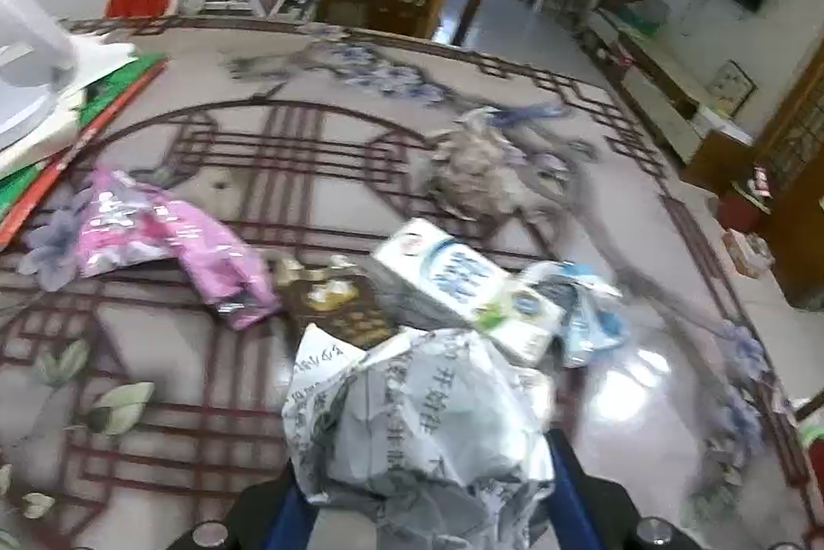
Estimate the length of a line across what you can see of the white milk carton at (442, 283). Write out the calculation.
Actual size ~ 11.2 cm
Opposite edges: (382, 245), (546, 348)
Size in pixels = sqrt((546 - 382)**2 + (348 - 245)**2) = 194 px
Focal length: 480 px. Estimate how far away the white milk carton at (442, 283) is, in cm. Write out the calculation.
Depth = focal length * actual size / size in pixels = 480 * 11.2 / 194 = 27.7 cm
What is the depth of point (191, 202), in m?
0.309
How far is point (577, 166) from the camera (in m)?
0.484
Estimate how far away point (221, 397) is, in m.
0.236
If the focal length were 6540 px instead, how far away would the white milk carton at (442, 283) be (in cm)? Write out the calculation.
Depth = focal length * actual size / size in pixels = 6540 * 11.2 / 194 = 377.6 cm
